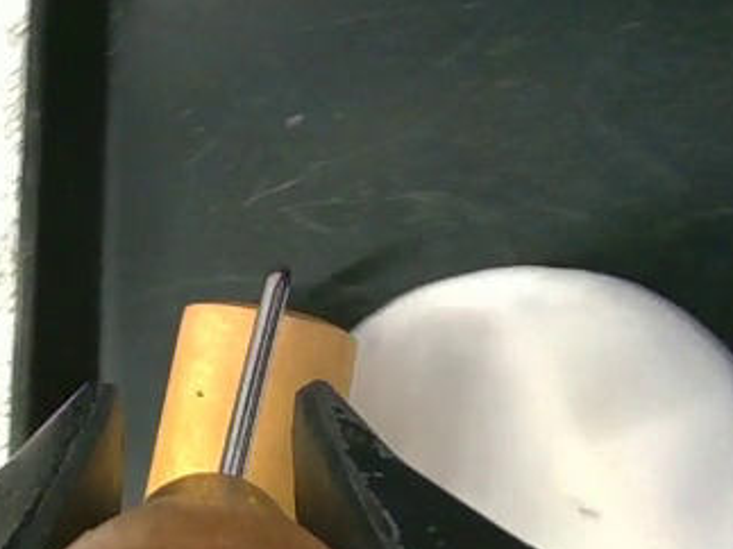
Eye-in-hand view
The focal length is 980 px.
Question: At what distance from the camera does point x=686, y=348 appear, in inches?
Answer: Approximately 8.6 in.

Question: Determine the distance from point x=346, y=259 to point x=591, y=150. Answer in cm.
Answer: Roughly 6.6 cm in a straight line.

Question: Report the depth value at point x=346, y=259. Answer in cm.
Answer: Close to 25.9 cm.

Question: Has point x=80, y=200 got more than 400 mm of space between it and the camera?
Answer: nope

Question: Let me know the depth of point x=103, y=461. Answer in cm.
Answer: The camera is 11.4 cm from point x=103, y=461.

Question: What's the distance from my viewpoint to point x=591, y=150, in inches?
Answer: The camera is 9.8 in from point x=591, y=150.

